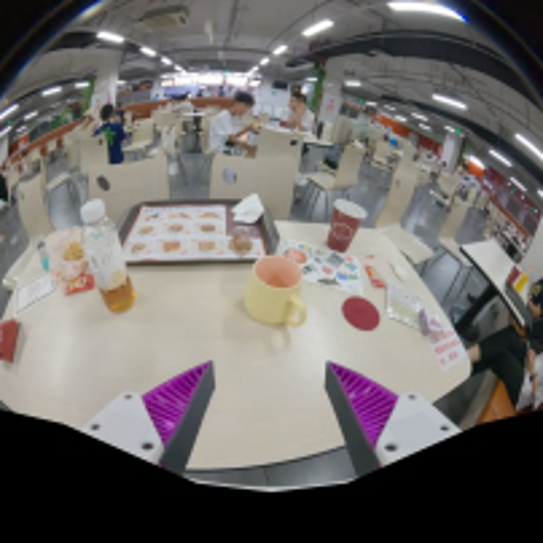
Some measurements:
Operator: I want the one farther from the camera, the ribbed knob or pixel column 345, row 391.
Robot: I can't find the ribbed knob in this picture.
Operator: Point to a printed sheet.
Robot: column 186, row 235
Operator: Locate the red round lid with one point.
Robot: column 364, row 315
Operator: What's the distance from my viewpoint to pixel column 135, row 426, in inches?
Robot: Pixel column 135, row 426 sits about 2.6 inches away.
Operator: Is the cream table at column 240, row 383 or pixel column 358, row 458 the nearer one?
Robot: The closer one is pixel column 358, row 458.
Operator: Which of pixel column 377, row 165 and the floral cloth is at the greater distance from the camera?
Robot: This photo doesn't show any floral cloth.
Operator: The red cup is how far from the camera, in inches?
Robot: It's about 22.0 inches away.
